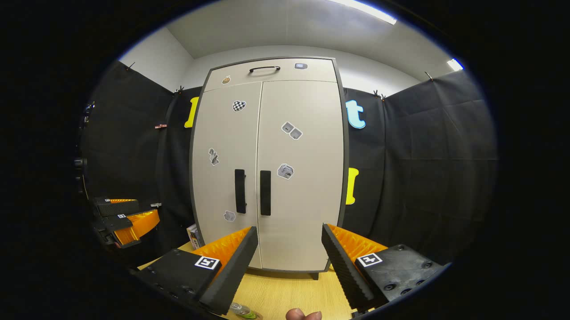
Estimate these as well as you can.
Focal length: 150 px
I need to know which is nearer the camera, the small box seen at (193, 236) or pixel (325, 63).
pixel (325, 63)
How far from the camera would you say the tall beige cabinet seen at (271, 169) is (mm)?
~392 mm
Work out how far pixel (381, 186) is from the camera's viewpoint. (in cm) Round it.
~105 cm
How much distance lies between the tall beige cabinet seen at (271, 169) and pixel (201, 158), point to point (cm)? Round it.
~25 cm
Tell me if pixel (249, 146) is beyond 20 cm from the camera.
yes
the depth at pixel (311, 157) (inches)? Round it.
~15 in
